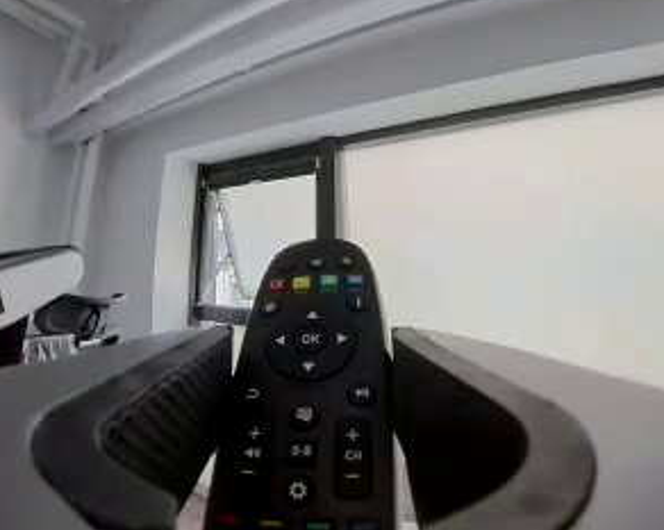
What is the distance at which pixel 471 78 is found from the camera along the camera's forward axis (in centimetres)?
102.6

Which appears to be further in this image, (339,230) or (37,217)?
(37,217)

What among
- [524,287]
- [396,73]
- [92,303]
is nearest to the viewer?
[92,303]

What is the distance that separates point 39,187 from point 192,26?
6.081ft

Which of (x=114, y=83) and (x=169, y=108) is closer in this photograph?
(x=114, y=83)

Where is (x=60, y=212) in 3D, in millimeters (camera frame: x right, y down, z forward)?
(-1951, -266, 2062)

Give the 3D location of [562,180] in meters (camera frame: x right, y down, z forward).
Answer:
(0.912, -0.281, 1.191)

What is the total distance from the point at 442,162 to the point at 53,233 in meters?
2.544

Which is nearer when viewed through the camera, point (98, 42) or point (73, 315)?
point (73, 315)

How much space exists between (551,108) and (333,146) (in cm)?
98.1

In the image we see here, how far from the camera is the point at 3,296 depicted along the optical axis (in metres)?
0.135

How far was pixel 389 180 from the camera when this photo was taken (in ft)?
4.993

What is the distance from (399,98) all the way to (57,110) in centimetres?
190.2

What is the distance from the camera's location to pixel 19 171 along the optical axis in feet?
5.768

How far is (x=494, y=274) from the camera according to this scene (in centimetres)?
132.6

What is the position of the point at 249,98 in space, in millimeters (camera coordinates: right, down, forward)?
(-403, -784, 1481)

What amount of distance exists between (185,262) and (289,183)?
2.544ft

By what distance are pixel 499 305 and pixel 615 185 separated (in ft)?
2.124

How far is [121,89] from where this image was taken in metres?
1.458

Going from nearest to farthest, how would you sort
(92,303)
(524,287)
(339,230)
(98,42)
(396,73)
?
(92,303), (396,73), (524,287), (339,230), (98,42)

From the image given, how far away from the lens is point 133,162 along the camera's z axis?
191.3 centimetres

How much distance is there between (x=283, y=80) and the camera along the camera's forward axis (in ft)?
4.562

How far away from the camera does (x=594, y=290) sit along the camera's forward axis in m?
1.155
